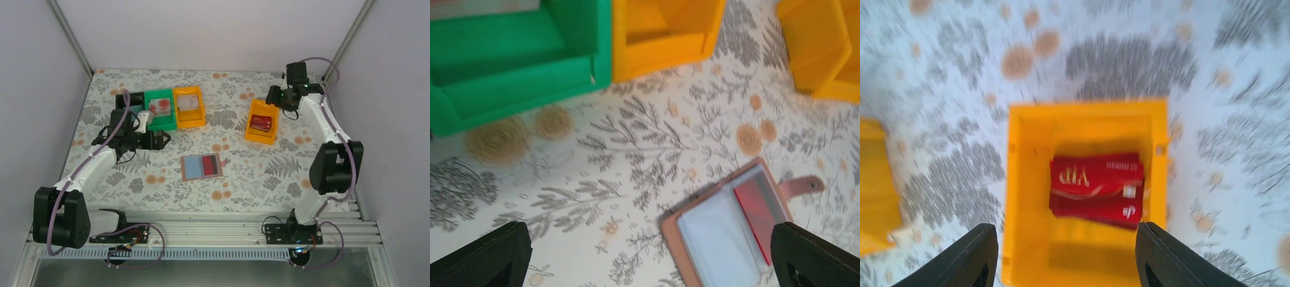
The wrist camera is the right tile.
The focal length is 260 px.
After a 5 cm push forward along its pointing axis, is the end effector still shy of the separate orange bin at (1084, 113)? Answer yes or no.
yes
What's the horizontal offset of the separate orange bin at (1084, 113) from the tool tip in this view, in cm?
That's 1.0 cm to the right.
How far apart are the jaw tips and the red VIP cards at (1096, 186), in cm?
Close to 14.5 cm.
